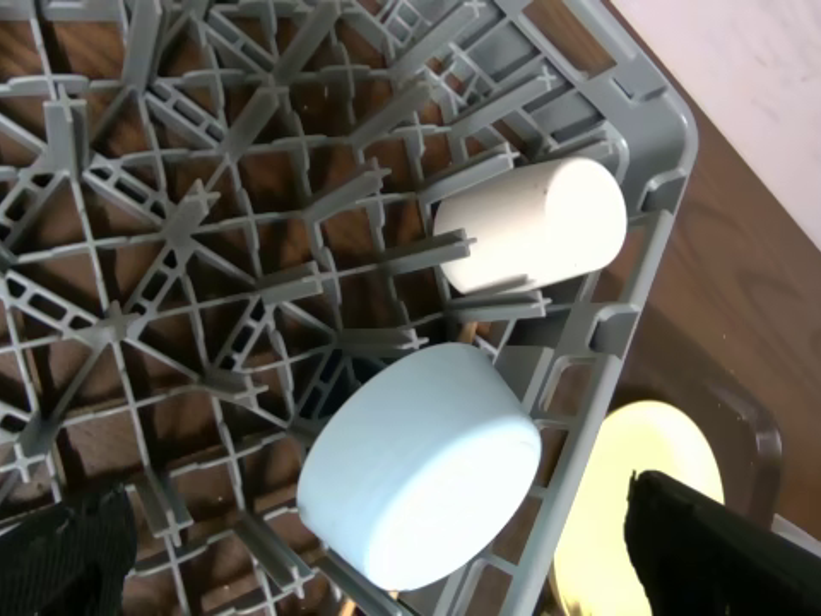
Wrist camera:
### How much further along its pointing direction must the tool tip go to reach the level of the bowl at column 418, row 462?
9 cm.

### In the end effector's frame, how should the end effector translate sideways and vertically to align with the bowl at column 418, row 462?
Right by 2 cm, then down by 7 cm.

